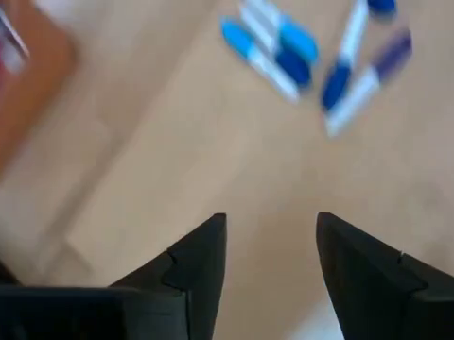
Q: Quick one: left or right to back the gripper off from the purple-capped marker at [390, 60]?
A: left
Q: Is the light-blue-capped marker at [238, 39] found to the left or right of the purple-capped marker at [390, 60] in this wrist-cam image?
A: left
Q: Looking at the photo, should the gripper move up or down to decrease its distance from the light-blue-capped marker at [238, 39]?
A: up
